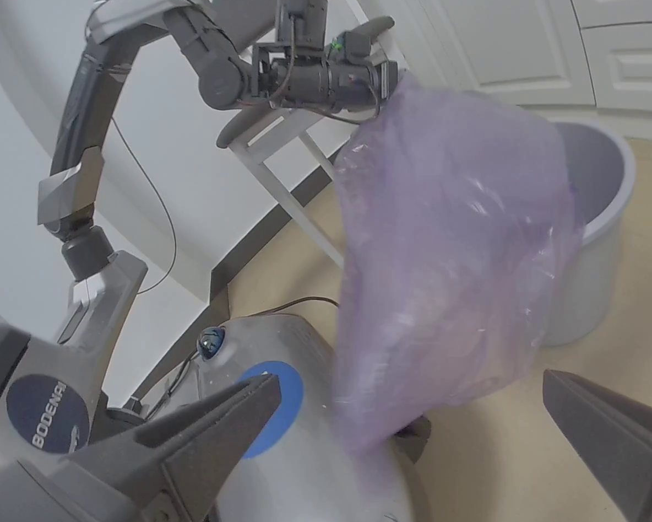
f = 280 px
When the spot at (587, 189) and the spot at (210, 213) are compared by distance to the camera, the closer is the spot at (587, 189).
When the spot at (538, 439) and the spot at (316, 199) are compared by distance to the camera, the closer is the spot at (538, 439).
When the spot at (555, 25) and the spot at (350, 453) are compared by distance to the camera, the closer is the spot at (350, 453).
The distance between the lens and the spot at (633, 226) is 28.7 cm.
The actual distance between the spot at (555, 25) and the spot at (210, 213) is close to 128.9 cm.
Measured point to point, the spot at (350, 453) and the spot at (633, 226) are 52.3 cm apart.
